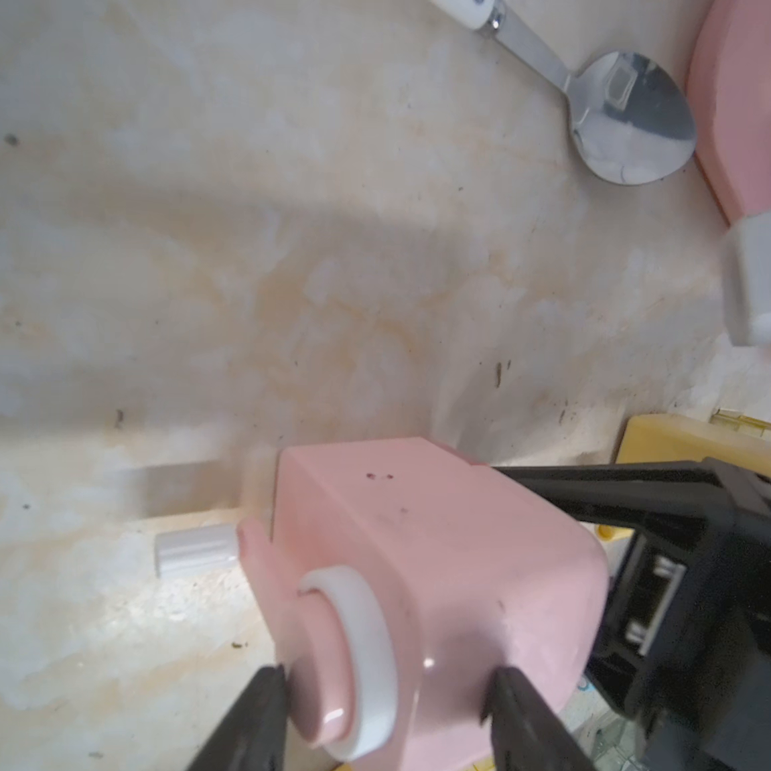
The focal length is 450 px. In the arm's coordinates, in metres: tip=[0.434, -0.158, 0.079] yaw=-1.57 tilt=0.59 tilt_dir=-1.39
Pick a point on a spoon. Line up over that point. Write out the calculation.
Spoon: pixel (623, 118)
Spot straight below the gripper: (370, 669)
Error right in the image ≈ 0.132 m
Error up in the image ≈ 0.115 m
Image right, in the arm's axes = (cos(yaw), sin(yaw)) = (cos(-1.57), sin(-1.57)) = (0.001, -1.000)
Image up, in the arm's axes = (-sin(yaw), cos(yaw)) = (1.000, 0.001)
Move = error right * image right + error up * image up = 0.132 * (0.001, -1.000) + 0.115 * (1.000, 0.001) = (0.115, -0.132) m
Goal = tip + move = (0.434, -0.158) + (0.115, -0.132) = (0.549, -0.290) m
Distance to move = sqrt(0.115^2 + (-0.132)^2) = 0.175 m
Lined up already (within 0.02 m)? 0.175 >= 0.02, so no
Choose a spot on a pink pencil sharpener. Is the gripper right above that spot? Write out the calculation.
Pink pencil sharpener: pixel (449, 544)
Spot straight below the gripper: (370, 669)
Error right in the image ≈ 0.023 m
Error up in the image ≈ 0.020 m
Image right, in the arm's axes = (cos(yaw), sin(yaw)) = (cos(-1.57), sin(-1.57)) = (0.001, -1.000)
Image up, in the arm's axes = (-sin(yaw), cos(yaw)) = (1.000, 0.001)
Move = error right * image right + error up * image up = 0.023 * (0.001, -1.000) + 0.020 * (1.000, 0.001) = (0.020, -0.023) m
Goal = tip + move = (0.434, -0.158) + (0.020, -0.023) = (0.454, -0.181) m
Distance to move = sqrt(0.020^2 + (-0.023)^2) = 0.030 m
Lined up (within 0.02 m)? 0.030 >= 0.02, so no
